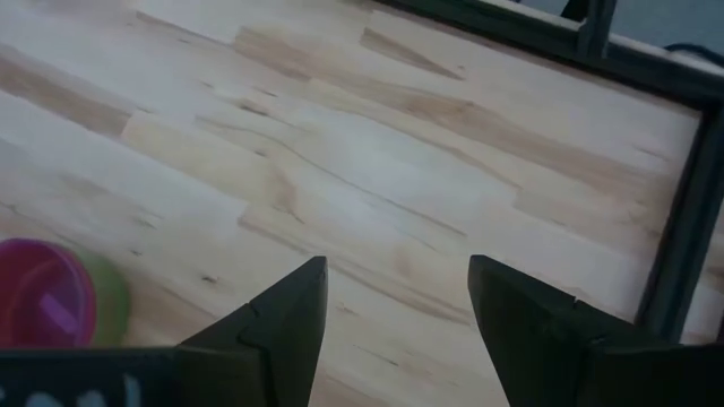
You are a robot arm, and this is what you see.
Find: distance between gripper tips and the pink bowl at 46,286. ~338mm
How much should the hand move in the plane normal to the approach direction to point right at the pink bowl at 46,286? 274mm left, 114mm down
